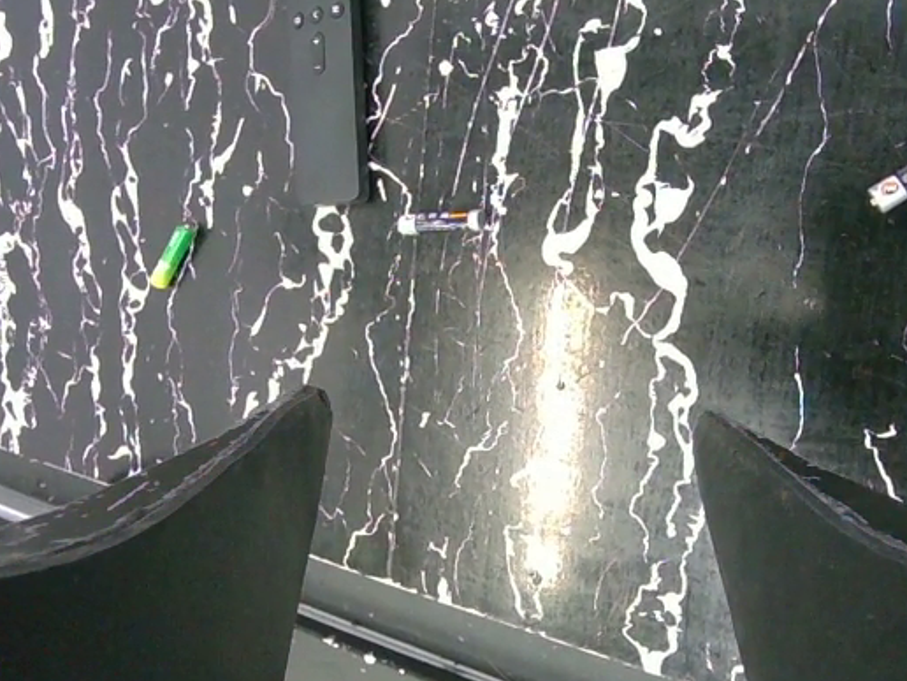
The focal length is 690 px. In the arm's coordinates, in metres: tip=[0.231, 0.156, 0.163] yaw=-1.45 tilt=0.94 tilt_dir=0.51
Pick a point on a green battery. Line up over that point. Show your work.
Green battery: pixel (169, 263)
Where the gripper would land: (679, 382)
Offset right in the image ≈ -0.289 m
Offset up in the image ≈ 0.062 m
Image right, in the arm's axes = (cos(yaw), sin(yaw)) = (cos(-1.45), sin(-1.45)) = (0.121, -0.993)
Image up, in the arm's axes = (-sin(yaw), cos(yaw)) = (0.993, 0.121)
Move = offset right · image right + offset up · image up = -0.289 · (0.121, -0.993) + 0.062 · (0.993, 0.121) = (0.027, 0.294) m
New position = tip + move = (0.231, 0.156) + (0.027, 0.294) = (0.258, 0.450) m
Distance to move = √(0.027² + 0.294²) = 0.295 m
Lined up already (within 0.02 m)? 0.295 ≥ 0.02, so no
